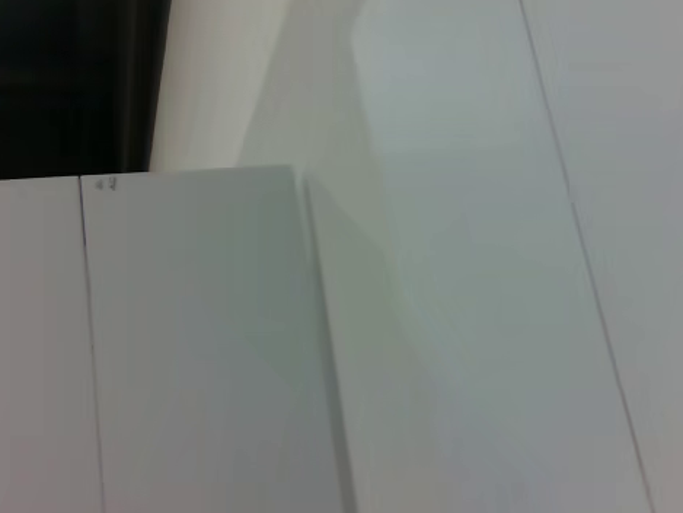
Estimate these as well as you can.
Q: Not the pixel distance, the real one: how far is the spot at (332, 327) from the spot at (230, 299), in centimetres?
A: 18.3
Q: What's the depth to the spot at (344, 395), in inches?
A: 49.6
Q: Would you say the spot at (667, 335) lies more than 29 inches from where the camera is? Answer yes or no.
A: no
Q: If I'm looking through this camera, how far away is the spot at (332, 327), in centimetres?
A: 130.7
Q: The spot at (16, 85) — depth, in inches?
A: 170.7
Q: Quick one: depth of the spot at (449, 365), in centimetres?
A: 87.9
